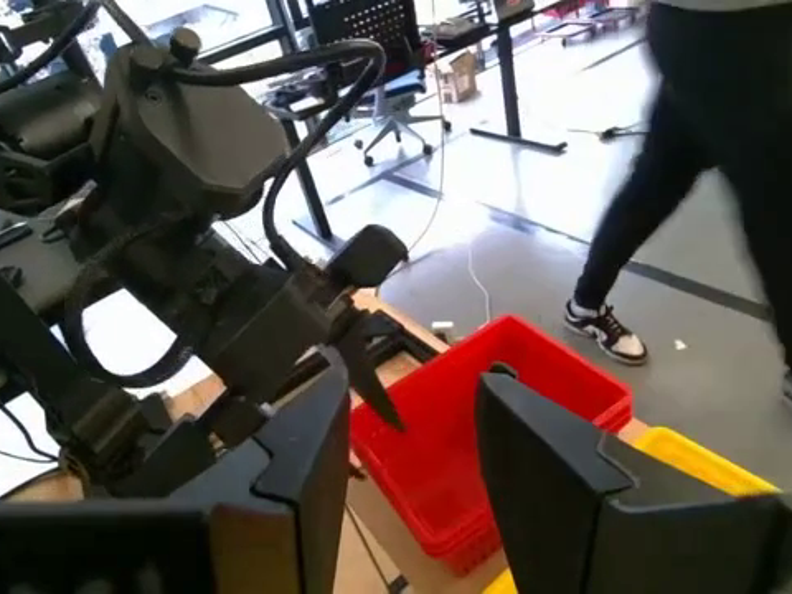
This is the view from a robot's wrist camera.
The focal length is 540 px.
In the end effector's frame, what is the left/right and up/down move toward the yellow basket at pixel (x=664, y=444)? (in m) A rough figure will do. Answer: 0.15 metres right; 0.12 metres down.
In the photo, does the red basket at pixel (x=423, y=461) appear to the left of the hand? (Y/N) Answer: N.
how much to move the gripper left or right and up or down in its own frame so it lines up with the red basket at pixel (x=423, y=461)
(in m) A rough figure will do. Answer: 0.04 metres right; 0.22 metres down.
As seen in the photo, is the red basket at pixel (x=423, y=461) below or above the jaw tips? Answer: Below.
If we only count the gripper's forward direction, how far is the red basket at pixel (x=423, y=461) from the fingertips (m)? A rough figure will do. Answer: 0.27 metres.
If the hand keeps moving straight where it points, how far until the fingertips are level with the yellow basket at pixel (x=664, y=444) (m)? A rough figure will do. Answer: 0.15 metres.
